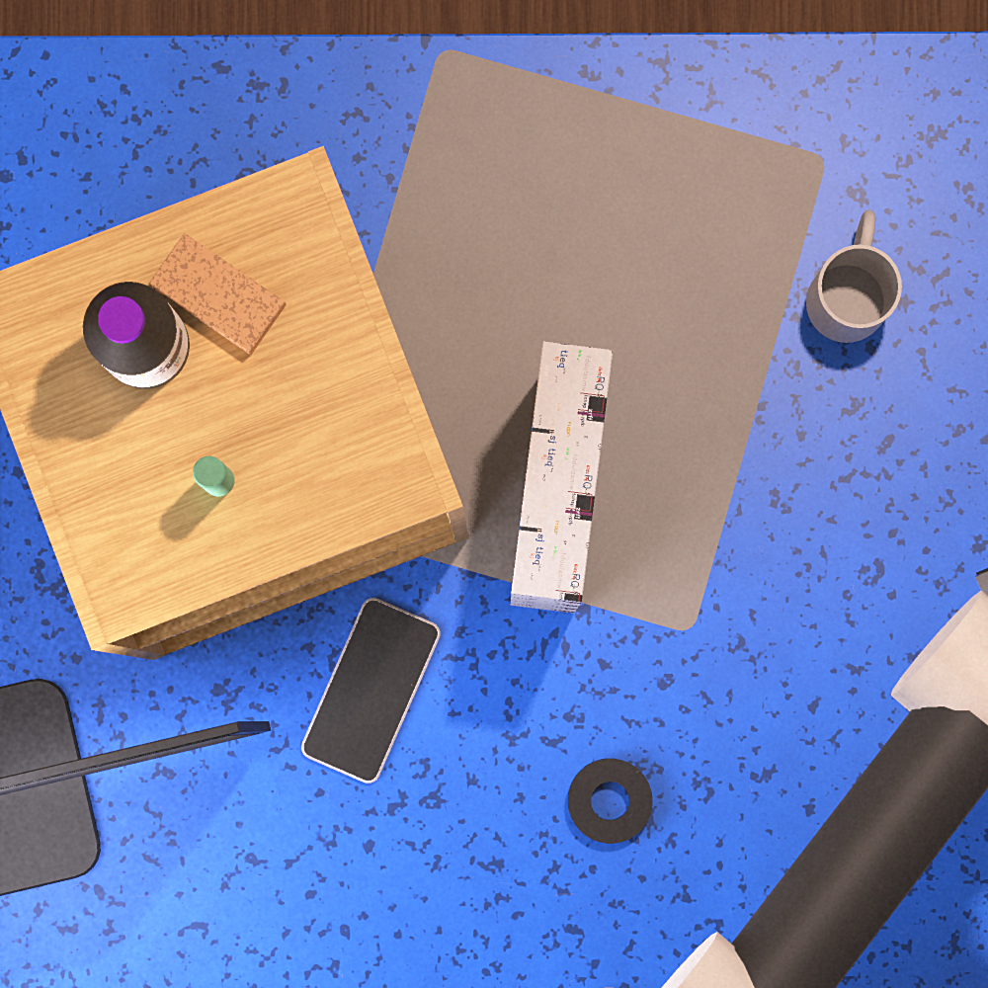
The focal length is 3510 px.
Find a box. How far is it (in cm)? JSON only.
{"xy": [217, 293], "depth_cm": 249.0}
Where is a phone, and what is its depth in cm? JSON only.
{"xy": [370, 691], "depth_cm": 292.9}
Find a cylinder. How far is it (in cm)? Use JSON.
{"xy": [213, 475], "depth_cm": 241.3}
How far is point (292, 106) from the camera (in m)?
2.969
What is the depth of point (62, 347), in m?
2.508
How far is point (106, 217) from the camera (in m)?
2.963
